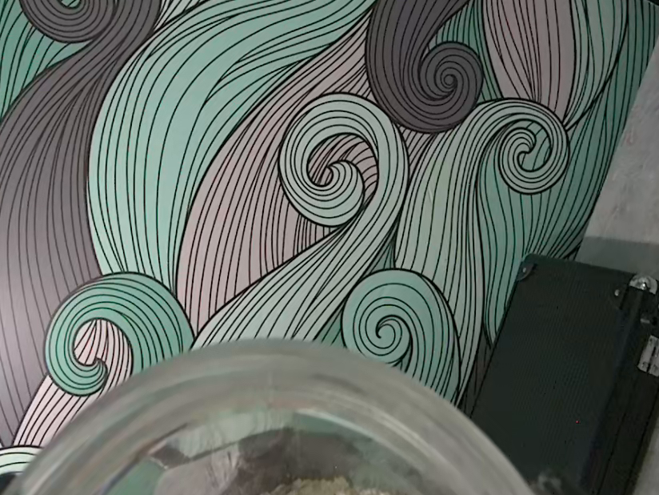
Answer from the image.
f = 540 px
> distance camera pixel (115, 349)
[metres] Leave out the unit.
0.687
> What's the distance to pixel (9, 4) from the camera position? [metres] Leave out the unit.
0.598
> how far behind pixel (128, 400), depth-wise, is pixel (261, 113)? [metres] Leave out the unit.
0.596
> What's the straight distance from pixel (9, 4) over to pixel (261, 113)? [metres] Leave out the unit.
0.336
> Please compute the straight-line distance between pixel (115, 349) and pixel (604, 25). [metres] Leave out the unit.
0.772
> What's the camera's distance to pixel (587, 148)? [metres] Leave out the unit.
0.781
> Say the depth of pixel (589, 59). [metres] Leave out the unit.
0.764
